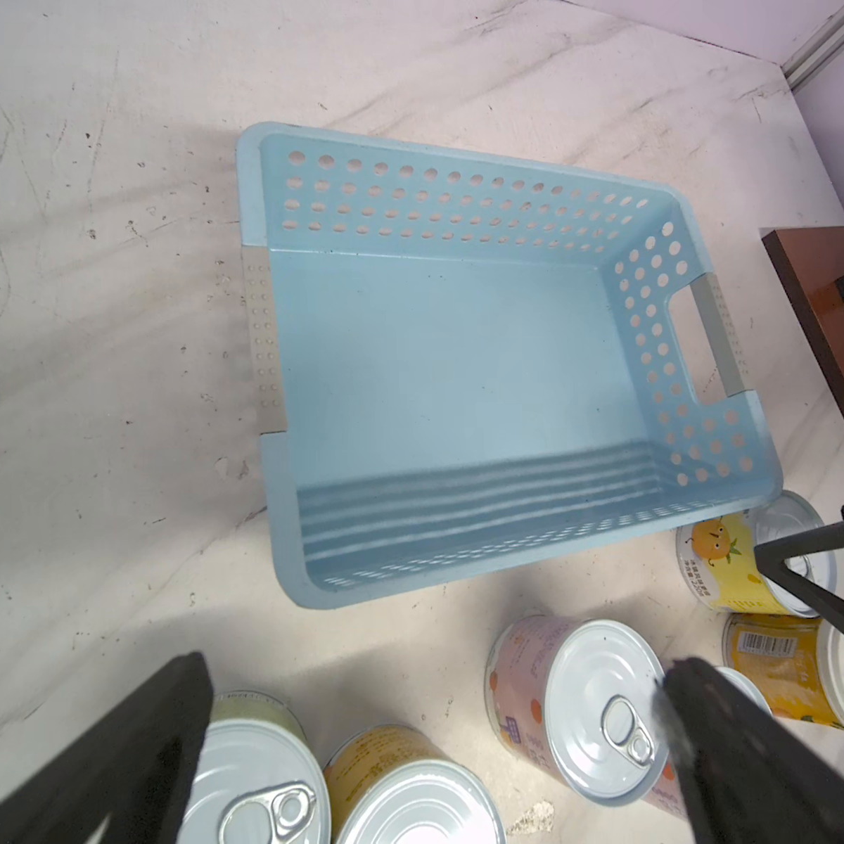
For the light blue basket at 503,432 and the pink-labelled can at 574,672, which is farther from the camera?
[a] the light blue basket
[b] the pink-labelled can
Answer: a
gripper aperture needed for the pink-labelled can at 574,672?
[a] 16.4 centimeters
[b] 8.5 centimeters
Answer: b
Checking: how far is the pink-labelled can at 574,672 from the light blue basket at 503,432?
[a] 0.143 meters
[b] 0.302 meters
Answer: a
